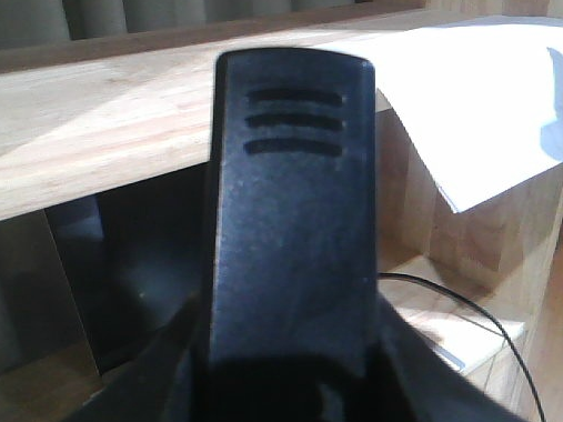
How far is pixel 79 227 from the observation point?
0.542m

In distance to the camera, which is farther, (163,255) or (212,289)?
(163,255)

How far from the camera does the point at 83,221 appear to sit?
0.541 m

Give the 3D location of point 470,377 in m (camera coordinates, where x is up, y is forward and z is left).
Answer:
(-0.181, 0.604, -0.206)

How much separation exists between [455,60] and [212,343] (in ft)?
1.228

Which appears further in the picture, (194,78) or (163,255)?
(163,255)

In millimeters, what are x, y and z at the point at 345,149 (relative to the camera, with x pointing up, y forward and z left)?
(11, 98, -12)

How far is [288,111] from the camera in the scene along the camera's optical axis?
0.320 ft

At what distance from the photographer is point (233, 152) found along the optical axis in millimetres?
97

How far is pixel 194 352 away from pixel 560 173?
1.886ft

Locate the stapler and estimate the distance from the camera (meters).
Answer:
[292, 171], 0.097 meters

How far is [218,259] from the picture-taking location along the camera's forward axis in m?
0.095

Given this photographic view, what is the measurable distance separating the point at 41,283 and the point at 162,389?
0.626 metres

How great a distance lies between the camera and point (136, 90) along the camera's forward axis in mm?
369

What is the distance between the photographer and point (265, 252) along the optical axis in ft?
0.314

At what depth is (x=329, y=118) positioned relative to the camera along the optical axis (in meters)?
0.098

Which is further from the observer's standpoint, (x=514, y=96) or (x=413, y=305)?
(x=413, y=305)

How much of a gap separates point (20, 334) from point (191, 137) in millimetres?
478
